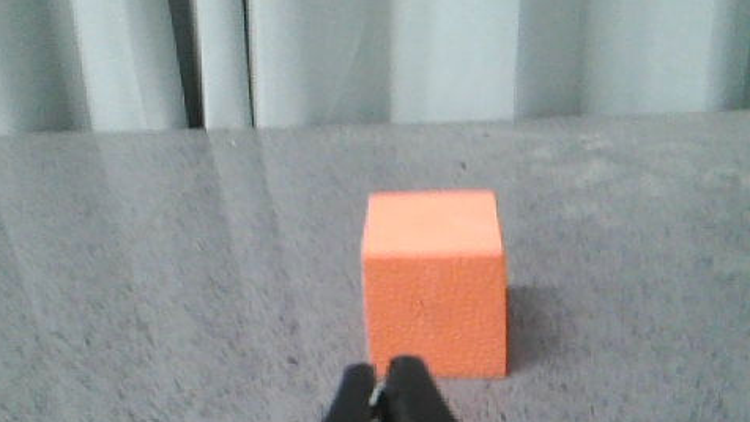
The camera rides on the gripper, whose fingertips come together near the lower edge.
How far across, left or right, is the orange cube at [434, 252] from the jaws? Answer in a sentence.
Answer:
The arm's lateral step to align the jaws with the orange cube at [434, 252] is 1.7 centimetres right.
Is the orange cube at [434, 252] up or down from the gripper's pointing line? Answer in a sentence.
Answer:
In the tool frame, pointing straight at the orange cube at [434, 252] requires the gripper to move down.
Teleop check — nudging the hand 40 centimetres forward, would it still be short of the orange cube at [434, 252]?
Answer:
No.
